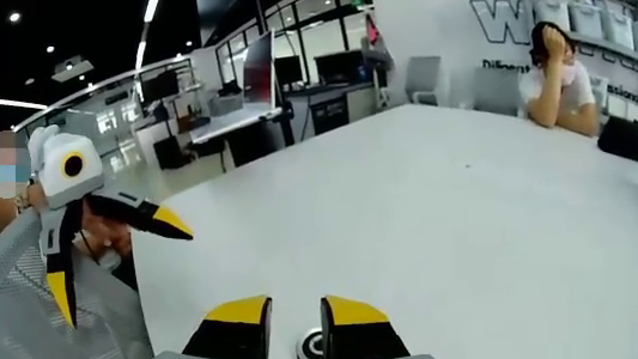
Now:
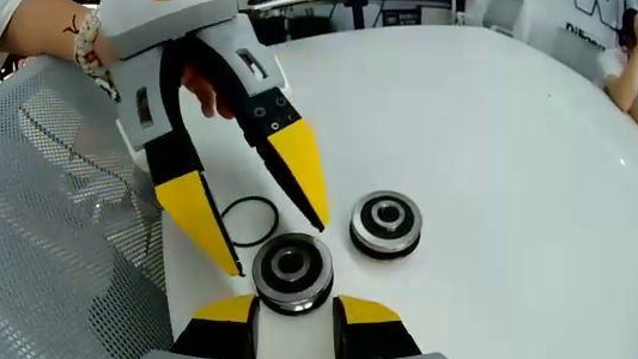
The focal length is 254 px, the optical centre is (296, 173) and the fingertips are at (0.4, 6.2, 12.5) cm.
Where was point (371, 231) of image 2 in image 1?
out of view
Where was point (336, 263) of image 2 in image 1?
out of view
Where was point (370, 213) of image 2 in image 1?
[309, 347]
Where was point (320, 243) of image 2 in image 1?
out of view
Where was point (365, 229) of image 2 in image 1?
[308, 358]
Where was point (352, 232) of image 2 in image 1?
out of view
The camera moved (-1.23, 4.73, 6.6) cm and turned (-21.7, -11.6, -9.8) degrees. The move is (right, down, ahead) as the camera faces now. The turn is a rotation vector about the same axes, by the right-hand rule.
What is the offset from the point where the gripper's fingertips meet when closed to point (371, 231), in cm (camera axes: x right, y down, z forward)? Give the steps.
Match in image 1: out of view, so can't triangulate
Depth ≈ 13.2 cm
Right of the camera ≈ 4.1 cm
Down from the camera ≈ 3.2 cm
From the fingertips = (right, down, depth) - fingertips = (4.1, 3.2, 13.2) - (0.4, 6.2, 12.5) = (3.7, -3.0, 0.7) cm
If I closed now, would that point be between the fingertips? no
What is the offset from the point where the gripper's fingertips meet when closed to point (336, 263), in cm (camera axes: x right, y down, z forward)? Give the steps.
Match in image 1: out of view, so can't triangulate
Depth ≈ 14.0 cm
Right of the camera ≈ 2.3 cm
Down from the camera ≈ 5.3 cm
From the fingertips = (right, down, depth) - fingertips = (2.3, 5.3, 14.0) - (0.4, 6.2, 12.5) = (1.9, -0.9, 1.5) cm
If I closed now, would that point be between the fingertips? maybe
